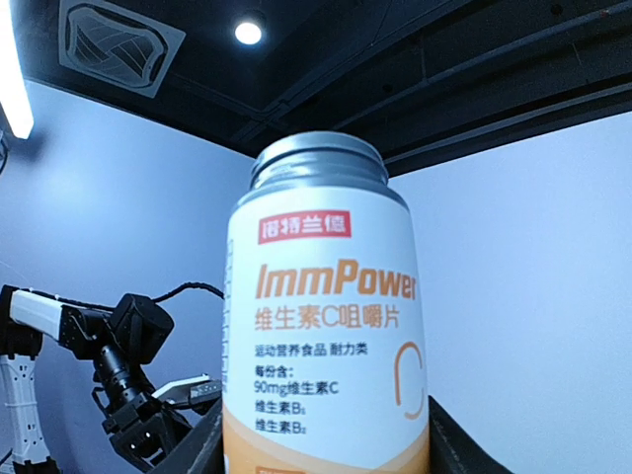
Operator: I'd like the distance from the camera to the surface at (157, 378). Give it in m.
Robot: 0.70 m
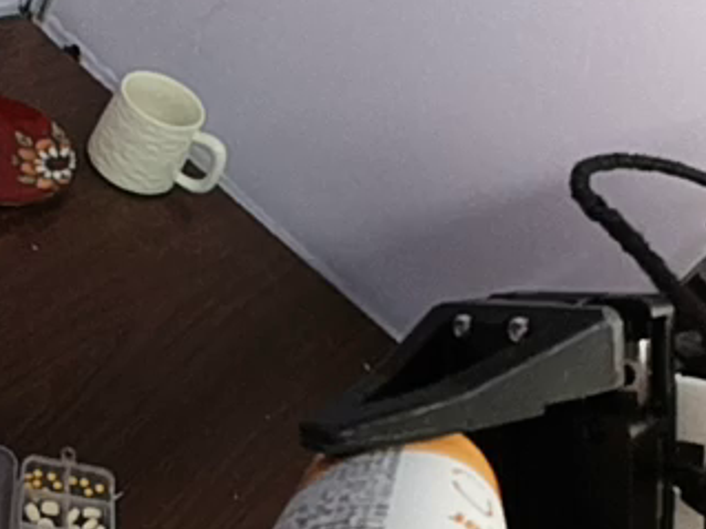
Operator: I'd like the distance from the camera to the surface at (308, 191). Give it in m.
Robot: 0.83 m
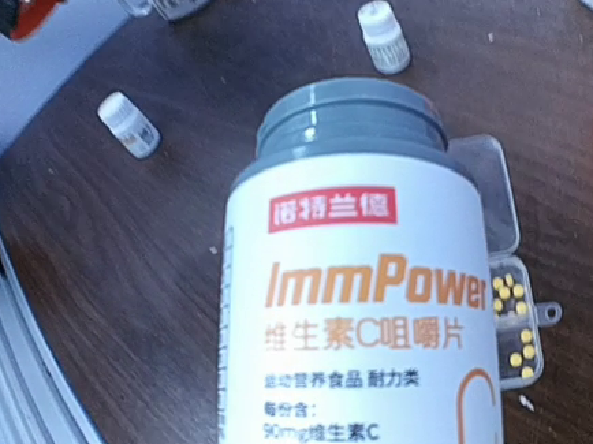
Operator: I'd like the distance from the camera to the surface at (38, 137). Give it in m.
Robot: 0.57 m
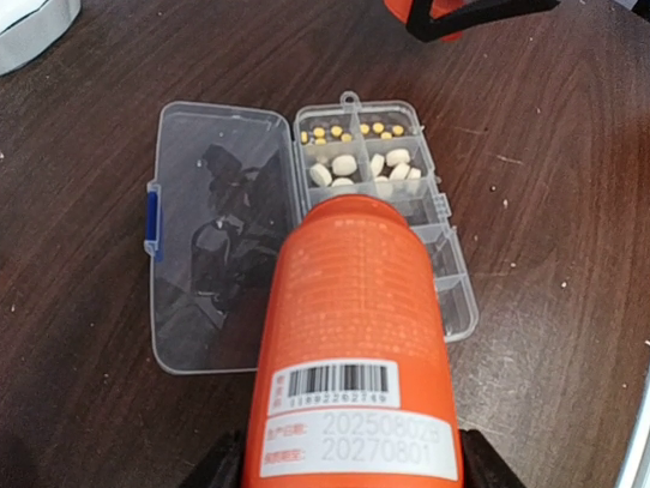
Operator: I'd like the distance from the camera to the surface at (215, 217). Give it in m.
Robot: 0.19 m
